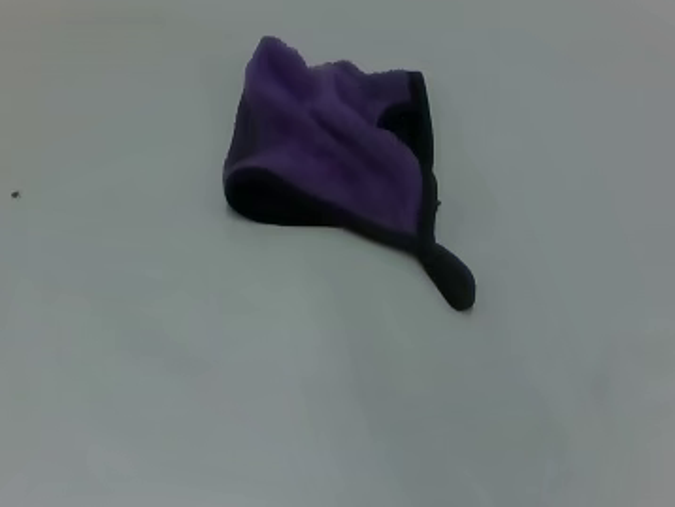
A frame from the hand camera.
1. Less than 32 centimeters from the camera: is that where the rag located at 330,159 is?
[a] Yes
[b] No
b
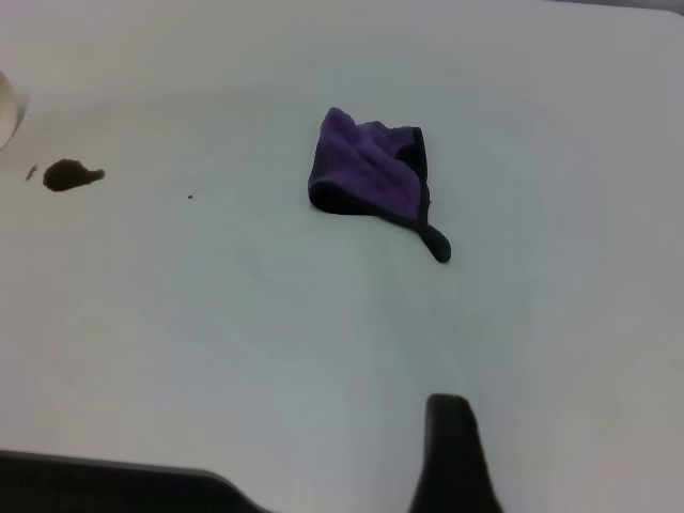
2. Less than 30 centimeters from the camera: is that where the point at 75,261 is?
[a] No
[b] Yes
a
